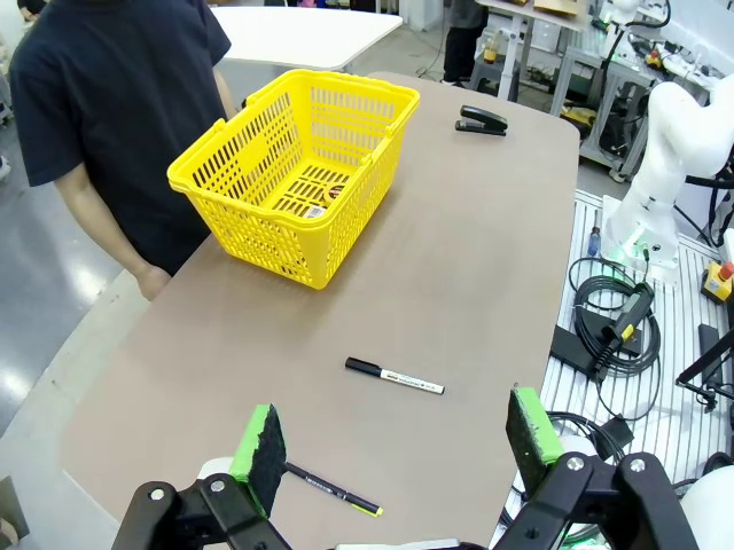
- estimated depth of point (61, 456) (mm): 461
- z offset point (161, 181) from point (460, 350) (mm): 119
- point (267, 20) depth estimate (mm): 1472
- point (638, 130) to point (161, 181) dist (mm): 2578
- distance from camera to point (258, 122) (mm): 650
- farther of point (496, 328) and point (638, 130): point (638, 130)
